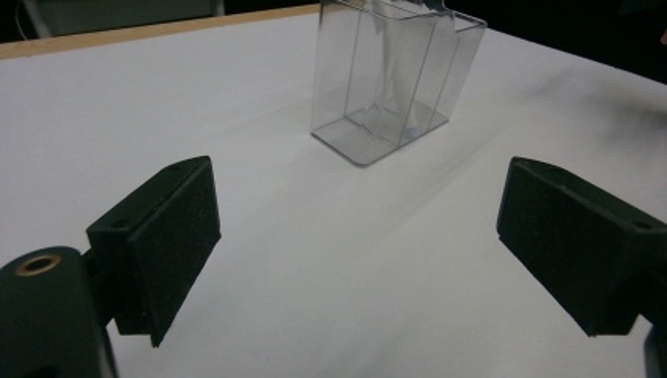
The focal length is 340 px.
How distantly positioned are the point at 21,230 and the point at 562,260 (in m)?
0.24

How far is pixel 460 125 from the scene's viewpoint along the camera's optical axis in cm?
31.7

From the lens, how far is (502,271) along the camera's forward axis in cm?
19.2

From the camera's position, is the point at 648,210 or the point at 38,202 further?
the point at 648,210

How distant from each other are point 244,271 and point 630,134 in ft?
1.27

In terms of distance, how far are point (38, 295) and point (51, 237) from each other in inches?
6.47

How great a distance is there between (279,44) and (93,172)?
0.27 metres

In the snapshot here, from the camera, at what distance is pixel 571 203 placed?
0.07 meters

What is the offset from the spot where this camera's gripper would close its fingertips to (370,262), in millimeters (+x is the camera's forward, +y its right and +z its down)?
(77, 10, 38)

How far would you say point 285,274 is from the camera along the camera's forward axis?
0.18 metres

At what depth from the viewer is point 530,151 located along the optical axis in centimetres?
29.4

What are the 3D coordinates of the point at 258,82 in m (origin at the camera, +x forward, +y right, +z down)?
(0.338, -0.074, -0.106)

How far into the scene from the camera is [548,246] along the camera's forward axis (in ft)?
0.27

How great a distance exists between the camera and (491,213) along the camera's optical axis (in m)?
0.23

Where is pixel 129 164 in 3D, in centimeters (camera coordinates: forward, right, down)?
(22.8, -13.7, -1.7)

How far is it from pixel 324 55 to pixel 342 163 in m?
0.07

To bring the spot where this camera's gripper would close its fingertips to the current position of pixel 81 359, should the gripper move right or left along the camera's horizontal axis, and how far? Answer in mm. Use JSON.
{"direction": "left", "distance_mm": 42}

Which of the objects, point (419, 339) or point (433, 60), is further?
point (433, 60)

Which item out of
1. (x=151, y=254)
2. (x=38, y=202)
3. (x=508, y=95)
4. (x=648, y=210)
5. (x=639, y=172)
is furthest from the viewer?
(x=508, y=95)

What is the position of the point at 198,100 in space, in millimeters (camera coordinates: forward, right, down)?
(300, -119, -79)

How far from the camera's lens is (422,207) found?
227mm

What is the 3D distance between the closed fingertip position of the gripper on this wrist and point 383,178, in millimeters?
136

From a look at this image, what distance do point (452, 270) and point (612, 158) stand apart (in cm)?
22.3

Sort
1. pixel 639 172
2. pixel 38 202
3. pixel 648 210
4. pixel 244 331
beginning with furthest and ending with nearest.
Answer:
pixel 639 172, pixel 648 210, pixel 38 202, pixel 244 331

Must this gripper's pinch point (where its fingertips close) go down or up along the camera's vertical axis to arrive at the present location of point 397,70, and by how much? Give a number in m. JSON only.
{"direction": "up", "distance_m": 0.074}

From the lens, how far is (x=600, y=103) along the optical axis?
388 mm
